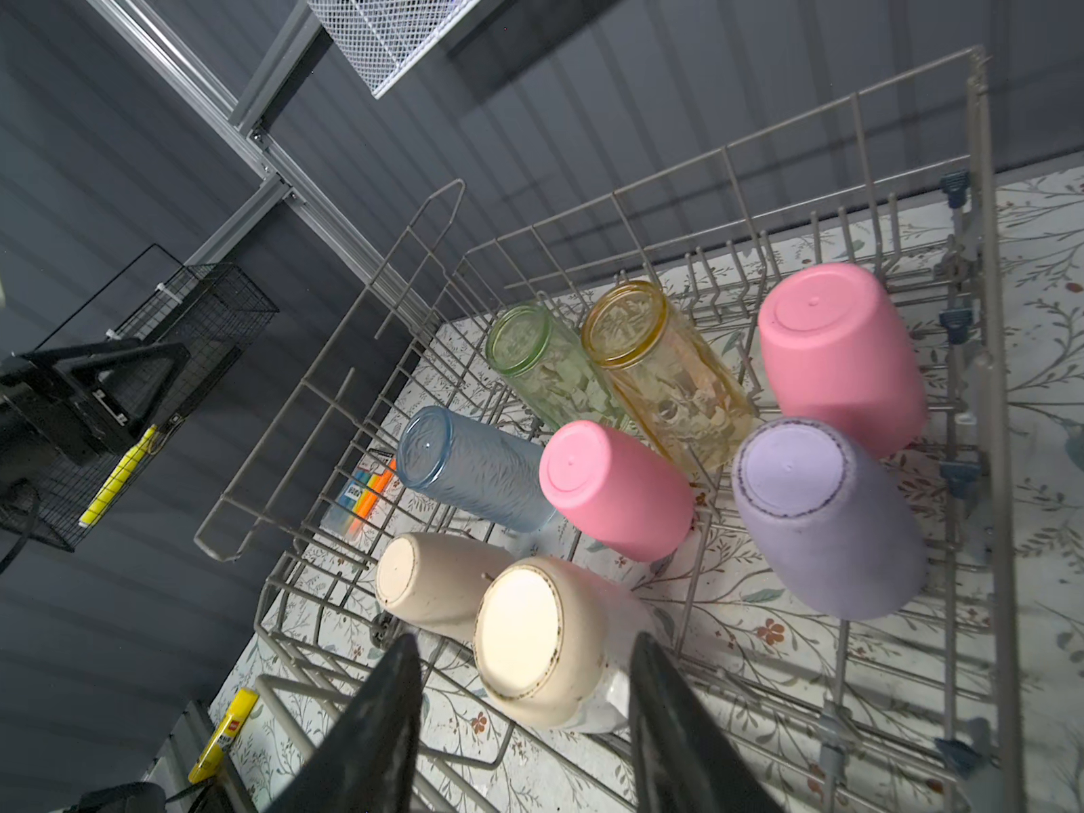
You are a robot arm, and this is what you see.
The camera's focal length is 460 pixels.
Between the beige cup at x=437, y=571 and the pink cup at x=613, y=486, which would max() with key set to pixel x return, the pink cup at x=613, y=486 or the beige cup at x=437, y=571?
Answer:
the pink cup
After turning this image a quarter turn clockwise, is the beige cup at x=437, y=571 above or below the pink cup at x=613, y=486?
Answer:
above
